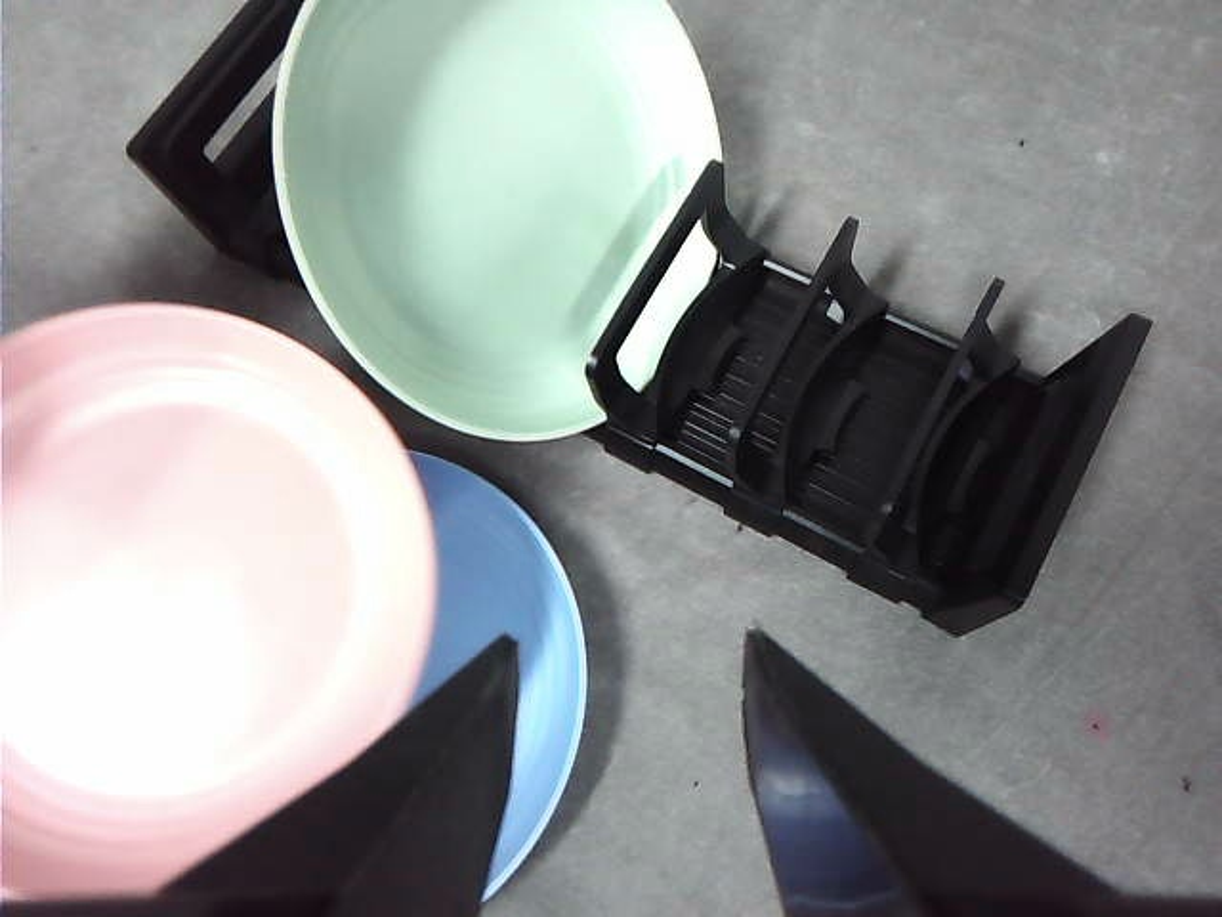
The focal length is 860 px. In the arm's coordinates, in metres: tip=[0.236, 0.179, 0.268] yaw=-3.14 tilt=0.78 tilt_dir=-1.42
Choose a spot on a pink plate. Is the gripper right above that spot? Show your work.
Pink plate: pixel (218, 593)
Where the gripper would land: (707, 761)
Offset right in the image ≈ -0.161 m
Offset up in the image ≈ 0.048 m
Image right, in the arm's axes = (cos(yaw), sin(yaw)) = (cos(-3.14), sin(-3.14)) = (-1.000, -0.002)
Image up, in the arm's axes = (-sin(yaw), cos(yaw)) = (0.002, -1.000)
Move = offset right × image right + offset up × image up = -0.161 × (-1.000, -0.002) + 0.048 × (0.002, -1.000) = (0.161, -0.048) m
New position = tip + move = (0.236, 0.179) + (0.161, -0.048) = (0.397, 0.131) m
Distance to move = √(0.161² + (-0.048)²) = 0.168 m
Lined up (within 0.02 m)? 0.168 ≥ 0.02, so no
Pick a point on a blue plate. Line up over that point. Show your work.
Blue plate: pixel (503, 574)
Where the gripper would land: (707, 761)
Offset right in the image ≈ -0.086 m
Offset up in the image ≈ 0.075 m
Image right, in the arm's axes = (cos(yaw), sin(yaw)) = (cos(-3.14), sin(-3.14)) = (-1.000, -0.002)
Image up, in the arm's axes = (-sin(yaw), cos(yaw)) = (0.002, -1.000)
Move = offset right × image right + offset up × image up = -0.086 × (-1.000, -0.002) + 0.075 × (0.002, -1.000) = (0.086, -0.075) m
New position = tip + move = (0.236, 0.179) + (0.086, -0.075) = (0.322, 0.104) m
Distance to move = √(0.086² + (-0.075)²) = 0.114 m
Already lined up (within 0.02 m)? 0.114 ≥ 0.02, so no
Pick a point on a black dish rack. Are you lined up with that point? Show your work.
Black dish rack: pixel (867, 438)
Where the gripper would land: (707, 761)
Offset right in the image ≈ 0.073 m
Offset up in the image ≈ 0.133 m
Image right, in the arm's axes = (cos(yaw), sin(yaw)) = (cos(-3.14), sin(-3.14)) = (-1.000, -0.002)
Image up, in the arm's axes = (-sin(yaw), cos(yaw)) = (0.002, -1.000)
Move = offset right × image right + offset up × image up = 0.073 × (-1.000, -0.002) + 0.133 × (0.002, -1.000) = (-0.073, -0.133) m
New position = tip + move = (0.236, 0.179) + (-0.073, -0.133) = (0.163, 0.046) m
Distance to move = √((-0.073)² + (-0.133)²) = 0.152 m
Lined up (within 0.02 m)? 0.152 ≥ 0.02, so no
